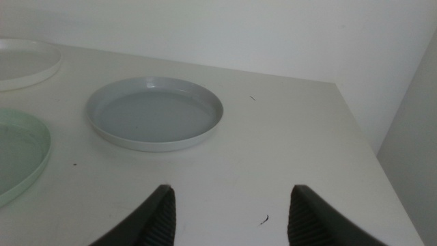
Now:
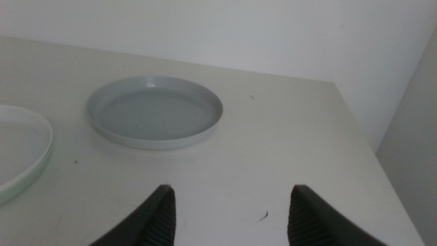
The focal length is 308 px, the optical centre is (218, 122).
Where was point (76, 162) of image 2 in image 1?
[75, 164]
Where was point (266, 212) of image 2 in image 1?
[267, 216]
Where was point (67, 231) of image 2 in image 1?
[65, 235]
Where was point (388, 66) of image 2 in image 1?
[390, 67]
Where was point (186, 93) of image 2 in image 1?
[186, 94]
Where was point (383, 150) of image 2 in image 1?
[384, 151]
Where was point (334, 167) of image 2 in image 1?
[335, 169]
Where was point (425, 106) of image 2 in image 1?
[427, 107]
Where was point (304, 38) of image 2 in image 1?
[305, 39]
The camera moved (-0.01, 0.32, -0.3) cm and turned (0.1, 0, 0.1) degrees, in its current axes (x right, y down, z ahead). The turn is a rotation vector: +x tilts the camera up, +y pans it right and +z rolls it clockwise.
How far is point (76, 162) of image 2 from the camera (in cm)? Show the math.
Same point in image 1: (75, 164)
Lens distortion: small
Without the rotation = (75, 164) rotated by (-0.1, 0, -0.1) degrees = (75, 165)
Parallax in y = 165 - 162 = 3 px, too small to triangulate
Estimated depth ~ 34.2 cm
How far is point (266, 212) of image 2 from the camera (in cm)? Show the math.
Same point in image 1: (267, 216)
Lens distortion: small
Without the rotation = (267, 216) rotated by (-0.1, 0, -0.1) degrees = (267, 217)
Parallax in y = 217 - 212 = 5 px, too small to triangulate
Estimated depth ~ 31.0 cm
